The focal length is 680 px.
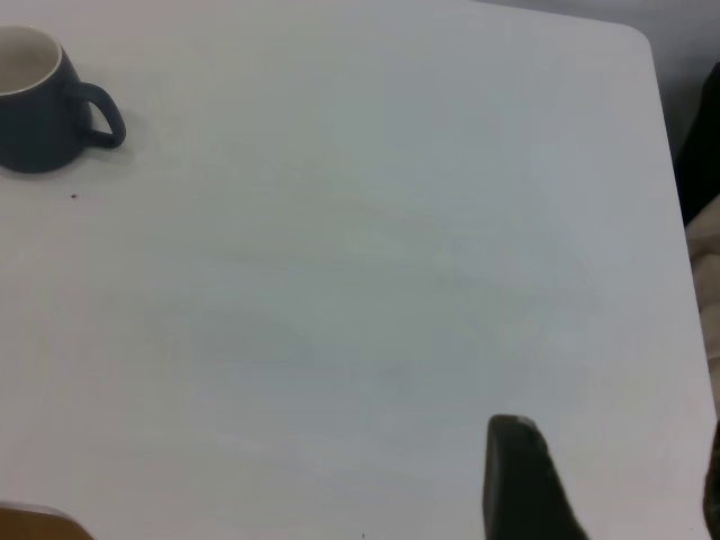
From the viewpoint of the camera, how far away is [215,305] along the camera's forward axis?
0.520 m

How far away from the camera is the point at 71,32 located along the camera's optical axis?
64.8cm

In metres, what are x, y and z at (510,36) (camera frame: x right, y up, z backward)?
(0.161, 0.247, -0.710)

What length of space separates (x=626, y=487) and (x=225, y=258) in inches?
13.32

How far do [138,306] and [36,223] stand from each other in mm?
112

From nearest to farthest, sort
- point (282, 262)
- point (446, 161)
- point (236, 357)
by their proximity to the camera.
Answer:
point (236, 357) → point (282, 262) → point (446, 161)

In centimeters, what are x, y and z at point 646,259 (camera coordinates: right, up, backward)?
(24.7, 1.4, -58.3)

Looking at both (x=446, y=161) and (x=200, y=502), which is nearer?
(x=200, y=502)

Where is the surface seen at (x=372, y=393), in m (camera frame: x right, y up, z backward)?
(0.014, -0.085, -0.497)

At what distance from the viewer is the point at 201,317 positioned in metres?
0.514

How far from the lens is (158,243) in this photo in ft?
1.779

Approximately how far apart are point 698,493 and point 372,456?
22.9 centimetres

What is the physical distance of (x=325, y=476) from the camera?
46.4cm

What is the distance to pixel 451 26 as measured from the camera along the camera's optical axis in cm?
70.8

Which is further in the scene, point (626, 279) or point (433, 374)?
point (626, 279)

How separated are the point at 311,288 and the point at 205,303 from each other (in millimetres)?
81

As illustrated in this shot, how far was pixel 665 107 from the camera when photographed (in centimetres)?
90.0

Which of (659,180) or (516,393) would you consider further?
(659,180)

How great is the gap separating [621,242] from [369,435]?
281mm

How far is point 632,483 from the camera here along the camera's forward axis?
0.482m

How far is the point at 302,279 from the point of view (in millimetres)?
540

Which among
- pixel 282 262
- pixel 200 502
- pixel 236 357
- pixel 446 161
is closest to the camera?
pixel 200 502

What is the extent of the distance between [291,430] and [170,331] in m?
0.117
